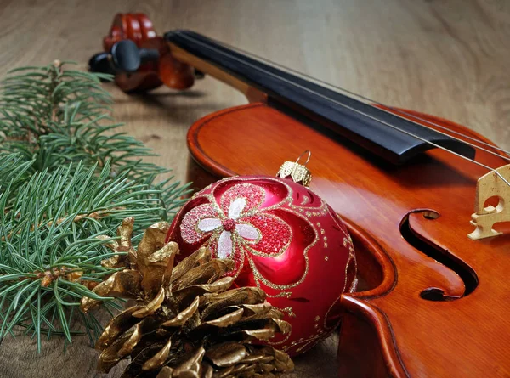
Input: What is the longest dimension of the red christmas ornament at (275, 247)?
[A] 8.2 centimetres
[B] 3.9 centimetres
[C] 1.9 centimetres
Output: A
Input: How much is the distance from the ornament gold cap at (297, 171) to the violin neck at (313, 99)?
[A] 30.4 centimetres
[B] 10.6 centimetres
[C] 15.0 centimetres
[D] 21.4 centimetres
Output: C
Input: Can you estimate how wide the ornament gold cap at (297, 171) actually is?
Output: 1.6 centimetres
